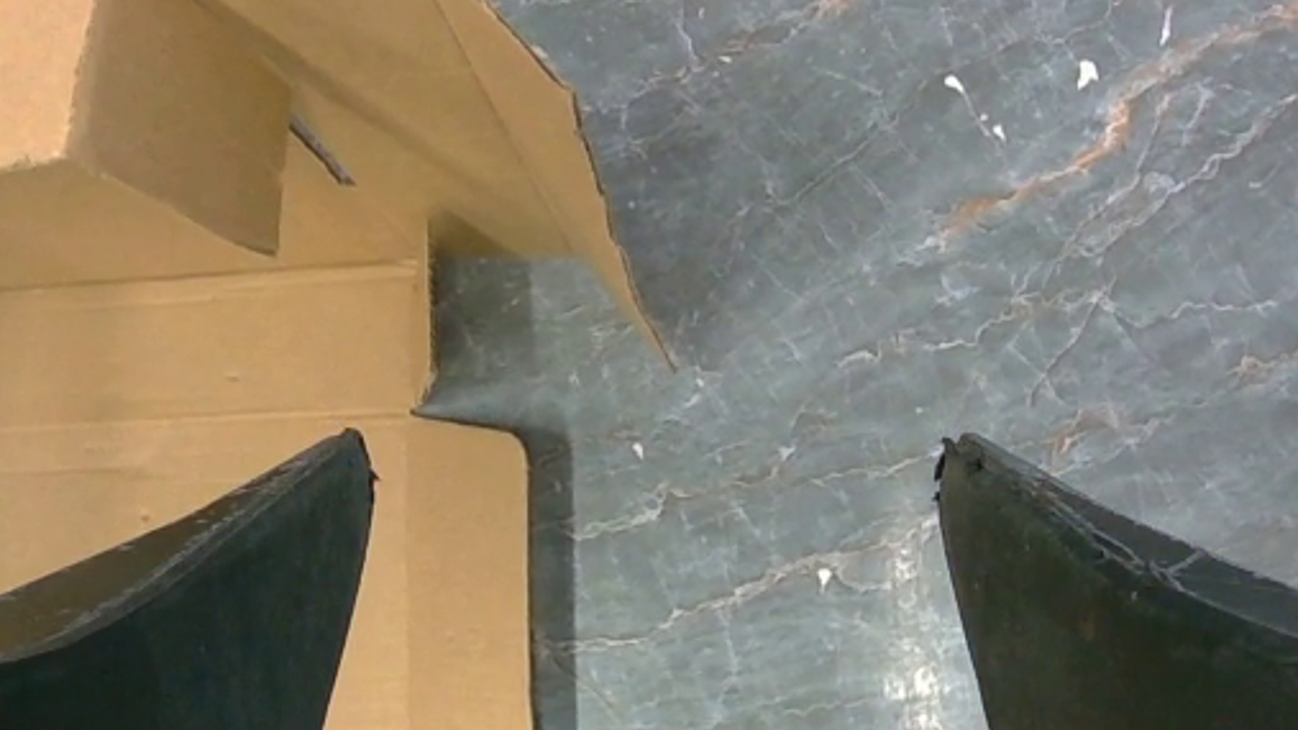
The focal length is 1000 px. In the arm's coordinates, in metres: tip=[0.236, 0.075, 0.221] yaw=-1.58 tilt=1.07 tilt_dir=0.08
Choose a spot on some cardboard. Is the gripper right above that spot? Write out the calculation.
Cardboard: at (165, 165)
Spot straight below the gripper: (745, 499)
Gap right in the image ≈ -0.119 m
Gap up in the image ≈ 0.070 m
Image right, in the arm's axes = (cos(yaw), sin(yaw)) = (cos(-1.58), sin(-1.58)) = (-0.009, -1.000)
Image up, in the arm's axes = (-sin(yaw), cos(yaw)) = (1.000, -0.009)
Move = gap right × image right + gap up × image up = -0.119 × (-0.009, -1.000) + 0.070 × (1.000, -0.009) = (0.071, 0.118) m
New position = tip + move = (0.236, 0.075) + (0.071, 0.118) = (0.307, 0.193) m
Length of the move = √(0.071² + 0.118²) = 0.138 m
Lined up (within 0.02 m)? 0.138 ≥ 0.02, so no
